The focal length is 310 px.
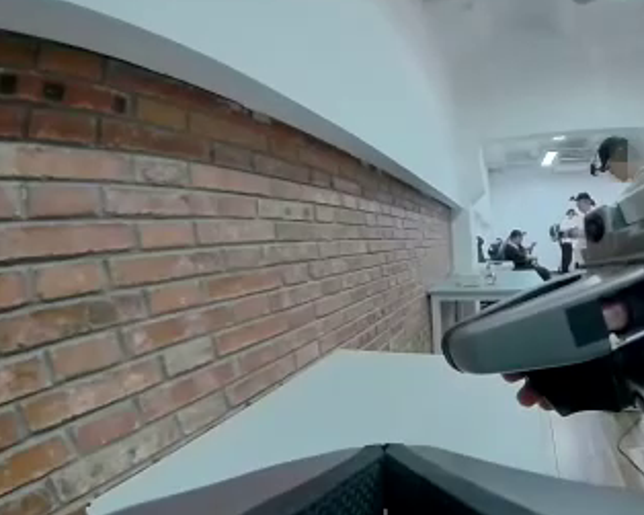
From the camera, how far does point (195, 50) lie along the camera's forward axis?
46.6cm

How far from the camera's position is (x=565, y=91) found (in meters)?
2.277

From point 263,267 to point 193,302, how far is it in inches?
8.33

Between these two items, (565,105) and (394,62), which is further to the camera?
(565,105)

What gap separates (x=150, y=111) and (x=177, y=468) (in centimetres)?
63.5

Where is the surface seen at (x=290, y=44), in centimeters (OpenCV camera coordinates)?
(-8.9, -50.4, 67.8)

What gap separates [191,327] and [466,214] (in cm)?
292.0

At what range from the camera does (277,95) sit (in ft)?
2.143

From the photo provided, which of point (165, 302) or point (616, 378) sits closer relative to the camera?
point (616, 378)

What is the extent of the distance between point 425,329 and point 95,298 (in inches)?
72.05

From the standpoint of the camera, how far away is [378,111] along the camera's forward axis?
1114 mm

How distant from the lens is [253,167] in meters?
0.770

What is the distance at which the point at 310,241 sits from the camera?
94.5cm

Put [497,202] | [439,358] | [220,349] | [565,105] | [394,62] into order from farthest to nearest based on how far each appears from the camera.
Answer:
1. [497,202]
2. [565,105]
3. [394,62]
4. [439,358]
5. [220,349]

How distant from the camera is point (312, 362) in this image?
2.902ft

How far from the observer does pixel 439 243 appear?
2446mm

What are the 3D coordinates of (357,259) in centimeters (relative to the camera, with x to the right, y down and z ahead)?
(13.7, 0.7, 119.5)

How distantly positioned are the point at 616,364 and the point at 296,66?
0.808 meters

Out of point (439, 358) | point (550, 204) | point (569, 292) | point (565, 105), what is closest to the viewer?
point (569, 292)

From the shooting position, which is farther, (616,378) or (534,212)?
(534,212)

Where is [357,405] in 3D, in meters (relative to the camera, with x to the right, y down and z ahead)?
(0.070, 0.312, 0.607)

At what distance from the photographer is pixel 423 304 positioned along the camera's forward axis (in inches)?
75.41

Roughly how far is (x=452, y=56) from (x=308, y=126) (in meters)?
2.957
